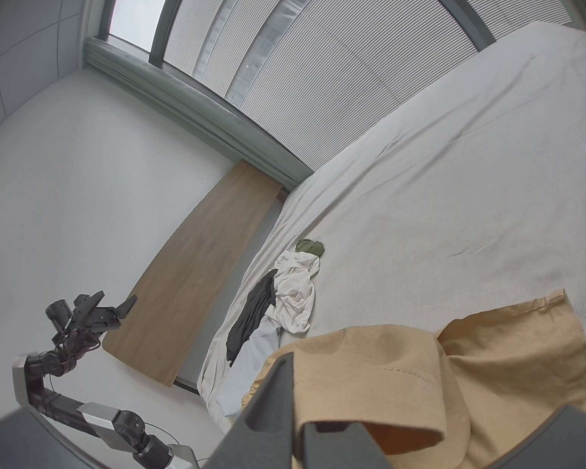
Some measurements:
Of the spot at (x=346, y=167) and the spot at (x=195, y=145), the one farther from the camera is the spot at (x=195, y=145).
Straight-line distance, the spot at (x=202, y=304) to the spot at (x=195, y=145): 120 centimeters.
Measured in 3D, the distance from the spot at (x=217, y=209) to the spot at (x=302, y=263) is 86 centimeters.
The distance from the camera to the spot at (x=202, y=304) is 92 centimeters.
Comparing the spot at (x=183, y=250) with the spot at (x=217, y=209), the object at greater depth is the spot at (x=217, y=209).
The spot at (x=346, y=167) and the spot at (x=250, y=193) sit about 73 centimeters from each other.
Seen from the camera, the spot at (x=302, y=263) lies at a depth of 55 centimeters.
